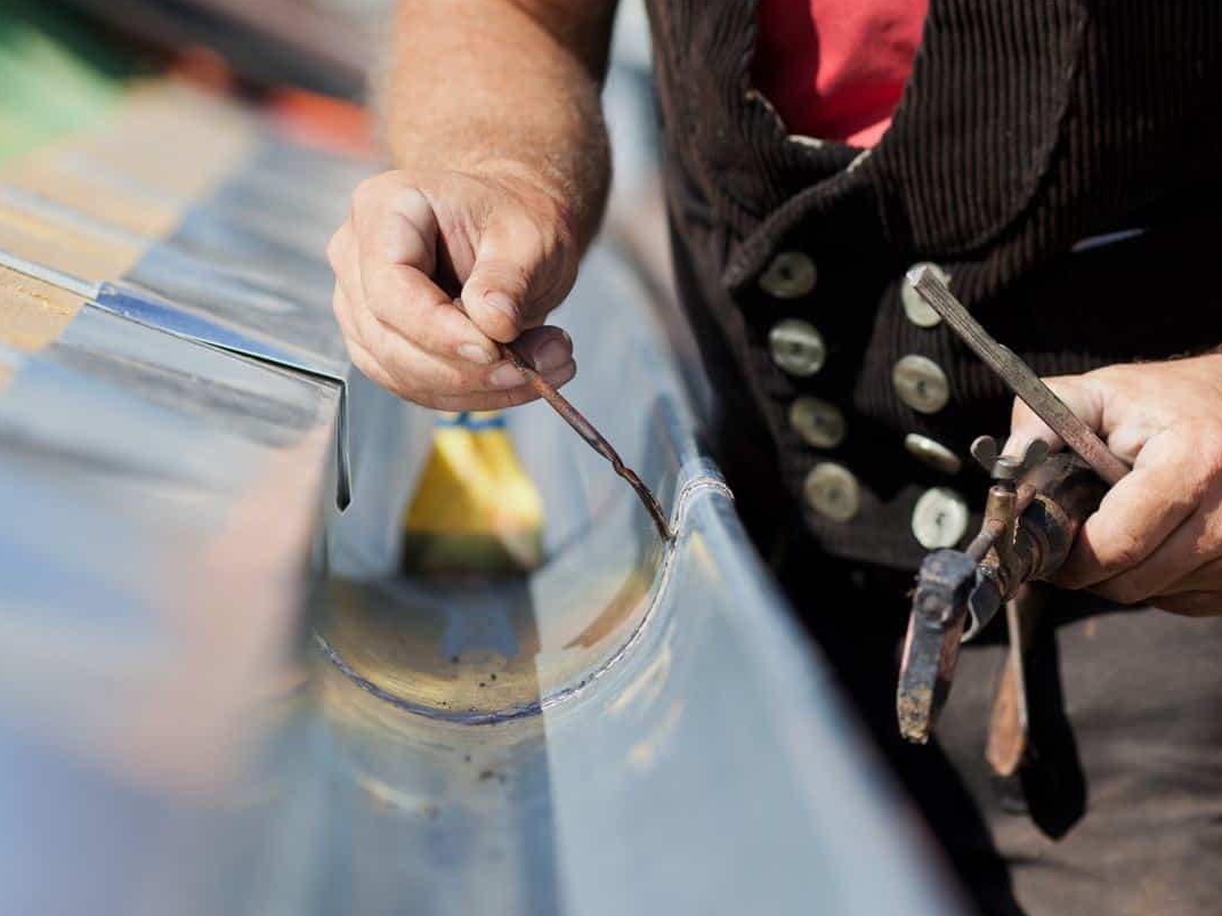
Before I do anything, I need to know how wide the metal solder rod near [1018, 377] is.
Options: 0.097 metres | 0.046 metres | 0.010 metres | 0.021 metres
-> 0.010 metres
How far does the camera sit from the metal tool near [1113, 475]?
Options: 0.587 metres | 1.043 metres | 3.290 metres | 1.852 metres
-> 1.043 metres
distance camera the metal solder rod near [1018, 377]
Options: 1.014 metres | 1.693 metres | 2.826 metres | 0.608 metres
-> 1.014 metres
